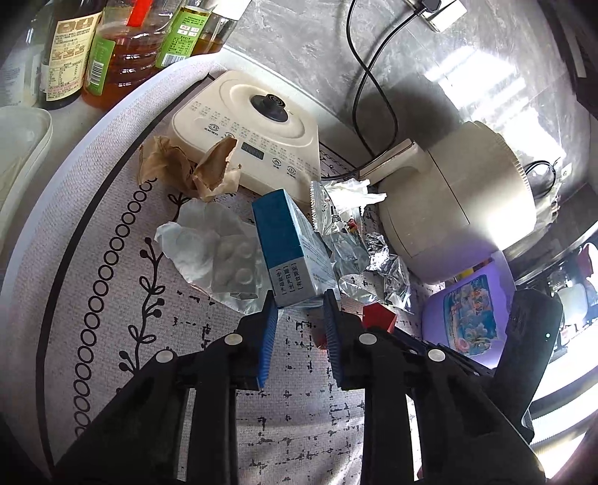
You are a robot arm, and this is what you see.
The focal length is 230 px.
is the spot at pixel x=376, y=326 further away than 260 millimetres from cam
no
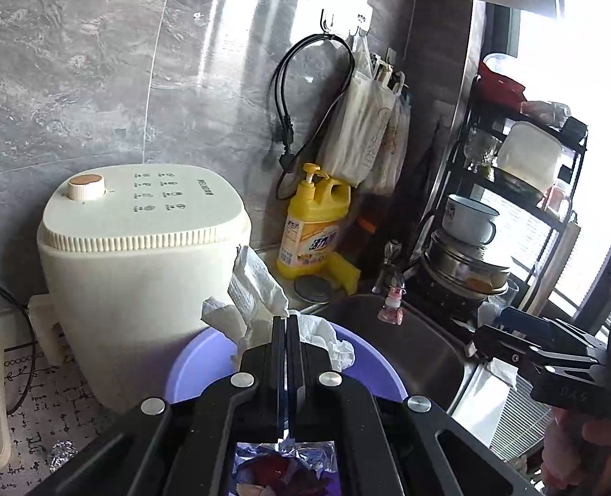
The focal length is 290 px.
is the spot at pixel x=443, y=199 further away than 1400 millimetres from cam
no
